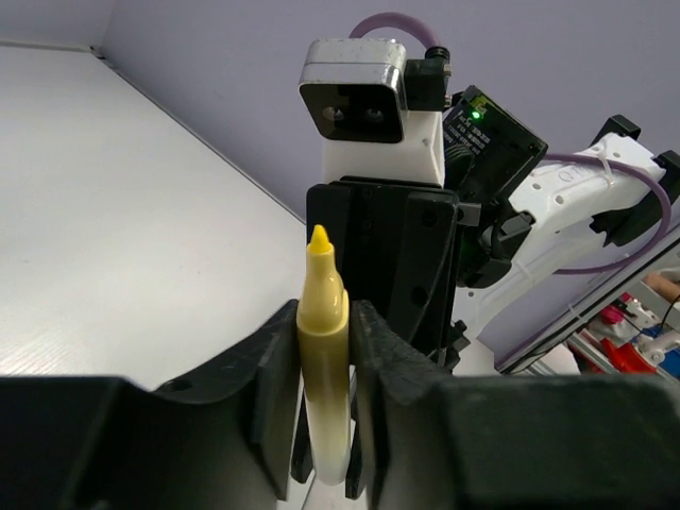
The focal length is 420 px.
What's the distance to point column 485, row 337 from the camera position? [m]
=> 0.844 metres
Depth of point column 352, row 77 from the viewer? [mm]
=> 161 millimetres
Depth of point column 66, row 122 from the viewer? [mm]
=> 574 millimetres
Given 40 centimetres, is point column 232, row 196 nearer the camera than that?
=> Nope
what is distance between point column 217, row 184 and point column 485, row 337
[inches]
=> 23.4 inches
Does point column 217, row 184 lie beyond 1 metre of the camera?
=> Nope
